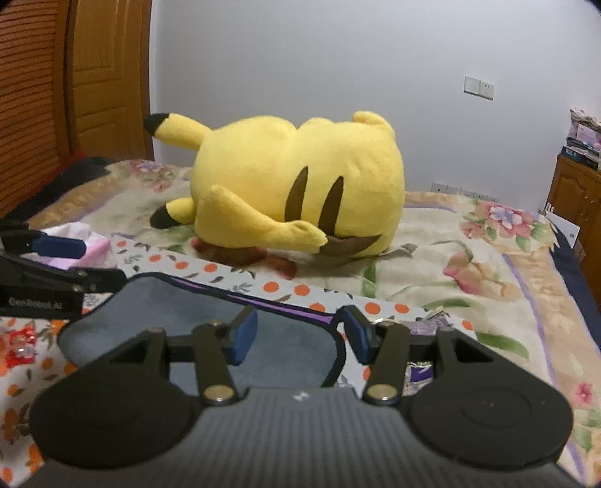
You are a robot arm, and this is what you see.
sensor-to-spot at pixel 367,355 distance - 8.8 cm
the spot at pixel 387,76 to the orange-dotted cloth at 300,291 dist - 128.6 cm
depth reading for the orange-dotted cloth at 300,291 - 37.4 cm
the spot at pixel 302,137–the spot at pixel 405,29 distance - 118.2 cm
the spot at pixel 302,137 vs the spot at pixel 147,286 farther - the spot at pixel 302,137
